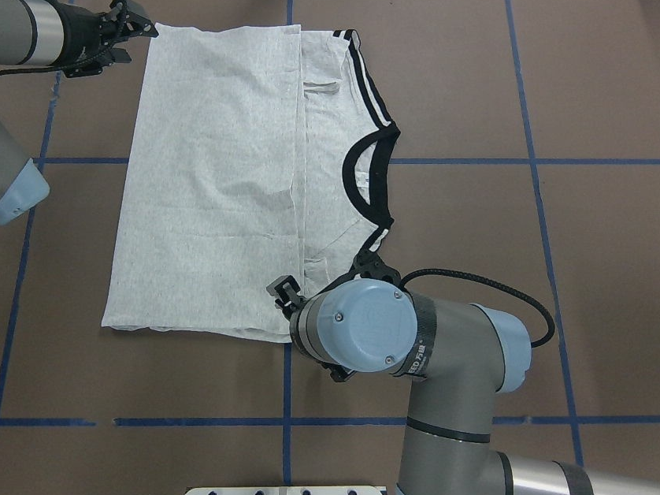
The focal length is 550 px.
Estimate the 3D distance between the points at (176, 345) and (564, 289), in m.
0.581
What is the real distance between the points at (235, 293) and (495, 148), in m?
0.486
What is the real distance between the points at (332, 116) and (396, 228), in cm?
22.4
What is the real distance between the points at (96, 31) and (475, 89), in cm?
61.4
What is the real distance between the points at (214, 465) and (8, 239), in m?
0.465
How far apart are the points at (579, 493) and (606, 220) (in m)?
0.524
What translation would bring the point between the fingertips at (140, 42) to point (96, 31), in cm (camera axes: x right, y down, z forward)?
-1.5, 3.0, -13.4
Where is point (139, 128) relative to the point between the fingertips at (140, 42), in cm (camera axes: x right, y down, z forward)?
-3.3, 10.6, 10.5
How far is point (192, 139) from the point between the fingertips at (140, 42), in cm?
16.7
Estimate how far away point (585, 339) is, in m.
0.799
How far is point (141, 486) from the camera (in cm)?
72.8
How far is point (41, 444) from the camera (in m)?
0.741
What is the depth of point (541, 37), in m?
0.988
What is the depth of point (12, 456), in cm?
73.7
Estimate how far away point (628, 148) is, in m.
0.913
